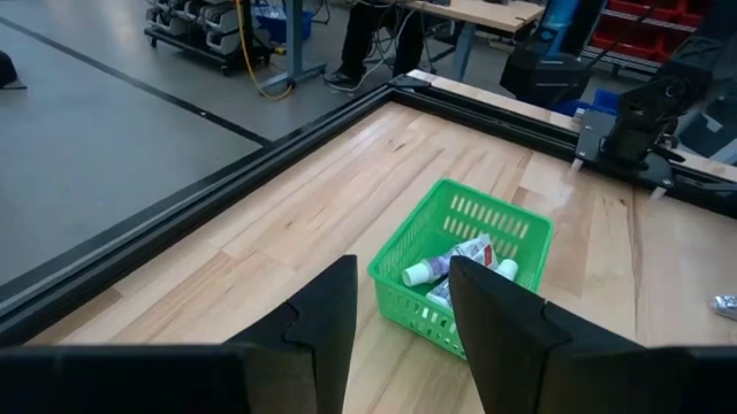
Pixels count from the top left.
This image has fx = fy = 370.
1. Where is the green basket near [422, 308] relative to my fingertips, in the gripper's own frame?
Right: 2.5 centimeters, down: 9.9 centimeters and forward: 12.6 centimeters
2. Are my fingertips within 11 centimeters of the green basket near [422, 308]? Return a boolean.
False
